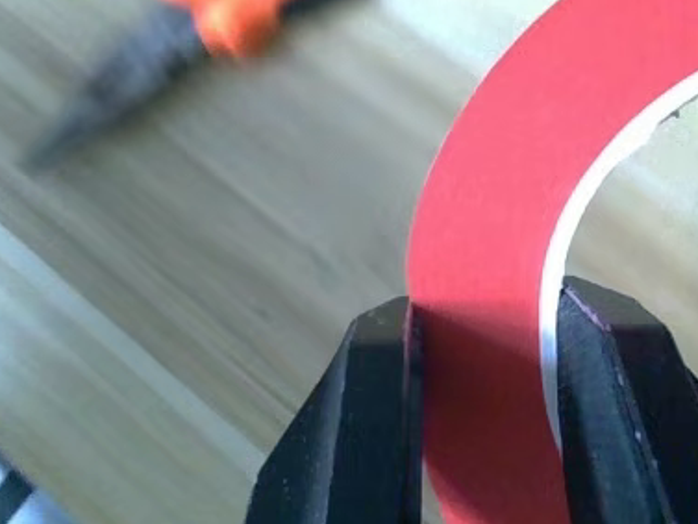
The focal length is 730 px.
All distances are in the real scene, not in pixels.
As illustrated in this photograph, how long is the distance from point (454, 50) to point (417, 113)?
0.079 feet

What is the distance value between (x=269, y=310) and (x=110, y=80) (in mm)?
95

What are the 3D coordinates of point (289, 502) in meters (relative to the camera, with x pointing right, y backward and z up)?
(-0.005, -0.065, -0.021)

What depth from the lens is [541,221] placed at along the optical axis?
0.09 meters

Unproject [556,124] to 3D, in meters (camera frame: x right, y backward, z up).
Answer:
(0.027, -0.092, 0.018)

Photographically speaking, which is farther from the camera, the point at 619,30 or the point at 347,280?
the point at 347,280

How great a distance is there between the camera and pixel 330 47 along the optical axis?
0.791 feet

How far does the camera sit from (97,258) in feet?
0.81

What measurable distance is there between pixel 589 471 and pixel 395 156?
0.17 m

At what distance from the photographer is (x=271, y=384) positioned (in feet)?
0.75

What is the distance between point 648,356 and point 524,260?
2.3 centimetres

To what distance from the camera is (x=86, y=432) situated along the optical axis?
23.9 centimetres

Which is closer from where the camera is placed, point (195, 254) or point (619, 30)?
point (619, 30)

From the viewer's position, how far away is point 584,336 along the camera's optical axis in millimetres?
82

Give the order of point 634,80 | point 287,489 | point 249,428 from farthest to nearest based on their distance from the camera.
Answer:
point 249,428
point 634,80
point 287,489

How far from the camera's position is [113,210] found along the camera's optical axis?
24.8 cm

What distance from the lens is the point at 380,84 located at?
0.24 meters

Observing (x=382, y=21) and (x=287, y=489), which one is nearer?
(x=287, y=489)

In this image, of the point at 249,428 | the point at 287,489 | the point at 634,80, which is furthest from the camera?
the point at 249,428

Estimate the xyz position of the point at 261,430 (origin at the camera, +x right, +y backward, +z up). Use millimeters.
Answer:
(-26, -228, -52)

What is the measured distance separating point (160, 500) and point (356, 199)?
112mm

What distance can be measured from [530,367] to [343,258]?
0.14 meters

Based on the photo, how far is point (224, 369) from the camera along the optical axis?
0.23 meters
